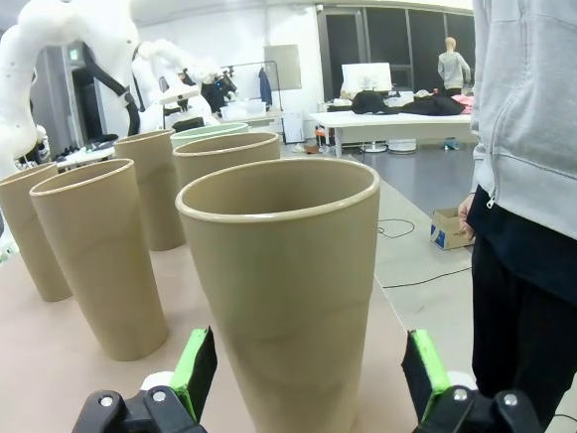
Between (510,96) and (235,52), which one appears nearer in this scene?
(510,96)

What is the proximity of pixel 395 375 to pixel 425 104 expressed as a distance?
1933mm

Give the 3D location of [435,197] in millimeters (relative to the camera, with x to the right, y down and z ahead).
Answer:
(1481, -208, 3398)

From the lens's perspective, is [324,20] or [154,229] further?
[324,20]

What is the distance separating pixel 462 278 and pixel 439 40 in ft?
19.422

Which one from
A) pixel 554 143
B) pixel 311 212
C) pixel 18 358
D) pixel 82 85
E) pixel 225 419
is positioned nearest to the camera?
pixel 311 212

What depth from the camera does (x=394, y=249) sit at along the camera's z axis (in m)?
2.362

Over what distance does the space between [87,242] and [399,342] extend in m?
0.251

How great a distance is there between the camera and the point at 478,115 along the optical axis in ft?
1.835

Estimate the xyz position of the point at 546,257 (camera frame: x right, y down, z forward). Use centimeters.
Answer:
(34.7, 5.0, 39.0)

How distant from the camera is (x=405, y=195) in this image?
11.459ft

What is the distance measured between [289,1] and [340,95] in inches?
77.55

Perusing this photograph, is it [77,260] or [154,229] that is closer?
[77,260]

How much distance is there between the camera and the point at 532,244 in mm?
413

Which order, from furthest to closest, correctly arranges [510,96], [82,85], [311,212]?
1. [82,85]
2. [510,96]
3. [311,212]

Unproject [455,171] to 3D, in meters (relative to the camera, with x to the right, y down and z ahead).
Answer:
(2.134, -0.599, 4.221)

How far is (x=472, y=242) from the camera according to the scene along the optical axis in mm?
2262

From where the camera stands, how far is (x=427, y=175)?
13.540ft

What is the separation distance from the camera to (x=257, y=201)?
0.172 metres

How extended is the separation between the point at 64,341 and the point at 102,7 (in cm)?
71.0

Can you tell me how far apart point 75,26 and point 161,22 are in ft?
19.540

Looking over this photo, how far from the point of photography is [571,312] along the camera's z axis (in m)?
0.370

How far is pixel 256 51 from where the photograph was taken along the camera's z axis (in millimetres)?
5839
